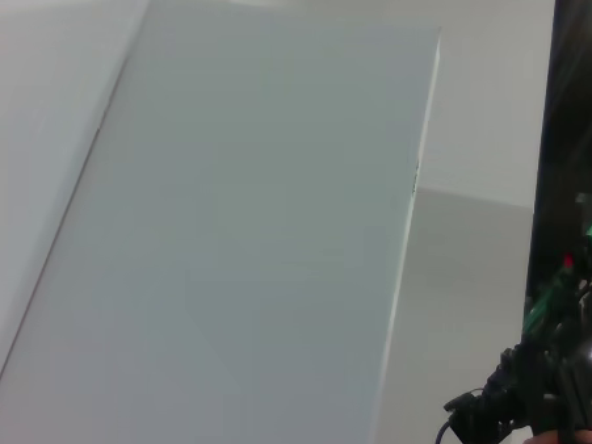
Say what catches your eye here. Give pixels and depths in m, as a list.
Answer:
- white panel (232, 284): 0.896 m

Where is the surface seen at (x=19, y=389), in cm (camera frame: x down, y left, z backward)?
(17.9, 29.5, -84.7)

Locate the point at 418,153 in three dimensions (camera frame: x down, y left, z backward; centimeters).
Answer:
(-8.3, -14.6, -97.1)

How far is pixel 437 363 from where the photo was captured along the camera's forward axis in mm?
1889

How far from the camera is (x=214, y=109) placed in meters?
0.990

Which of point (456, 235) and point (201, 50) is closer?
point (201, 50)

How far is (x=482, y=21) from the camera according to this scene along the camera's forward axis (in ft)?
7.543

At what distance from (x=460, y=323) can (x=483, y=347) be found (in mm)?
74

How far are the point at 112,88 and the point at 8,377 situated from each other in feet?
1.229

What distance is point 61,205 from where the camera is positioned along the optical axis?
0.922m

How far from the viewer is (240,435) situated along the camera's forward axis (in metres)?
0.827

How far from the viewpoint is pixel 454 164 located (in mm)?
2097

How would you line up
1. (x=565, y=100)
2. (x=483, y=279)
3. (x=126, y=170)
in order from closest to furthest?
(x=126, y=170) < (x=483, y=279) < (x=565, y=100)

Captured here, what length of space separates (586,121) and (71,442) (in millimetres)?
4106

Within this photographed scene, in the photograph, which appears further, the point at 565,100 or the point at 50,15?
the point at 565,100

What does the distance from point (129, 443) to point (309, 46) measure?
0.534 meters

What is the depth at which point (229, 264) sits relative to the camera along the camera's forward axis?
0.905 meters

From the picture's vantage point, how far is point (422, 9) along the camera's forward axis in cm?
231.1
